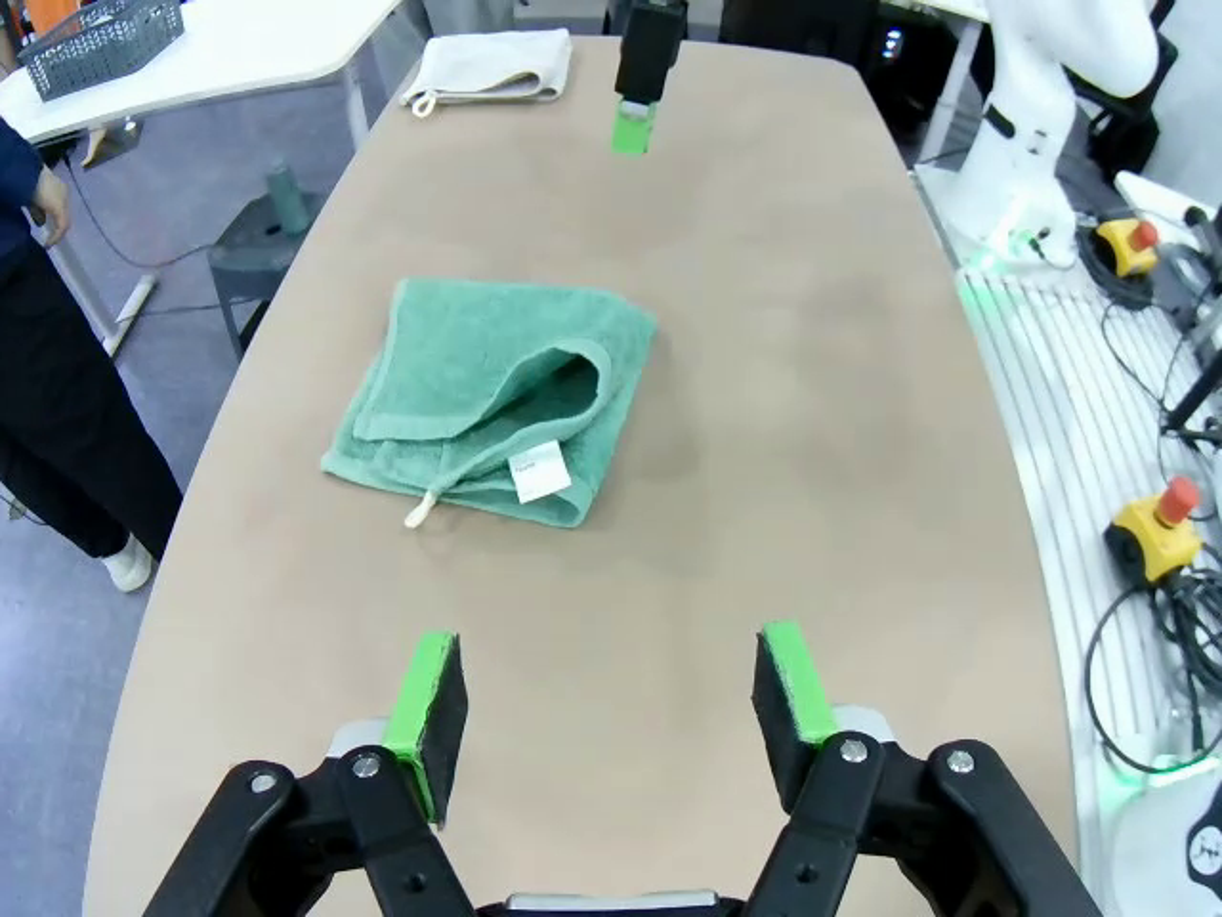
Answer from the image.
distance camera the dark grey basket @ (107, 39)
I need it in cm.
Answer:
About 81.0 cm from the camera.
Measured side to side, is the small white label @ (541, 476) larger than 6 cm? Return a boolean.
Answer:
false
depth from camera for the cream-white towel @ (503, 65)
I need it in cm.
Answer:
I'd say 73.1 cm.
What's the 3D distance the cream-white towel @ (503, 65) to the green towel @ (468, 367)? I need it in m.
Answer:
Around 0.479 m, point to point.
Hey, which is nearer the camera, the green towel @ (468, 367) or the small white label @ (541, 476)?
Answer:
That's the small white label.
